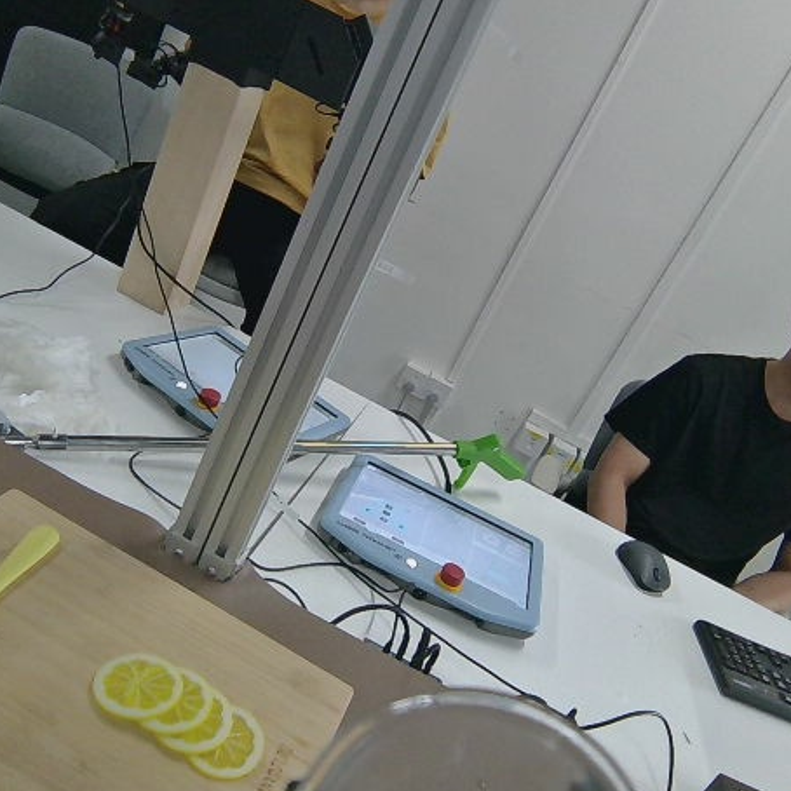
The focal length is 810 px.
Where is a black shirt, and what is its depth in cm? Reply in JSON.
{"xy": [737, 476], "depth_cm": 160.2}
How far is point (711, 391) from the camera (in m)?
1.608
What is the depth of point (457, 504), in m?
1.145
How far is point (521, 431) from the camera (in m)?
2.612
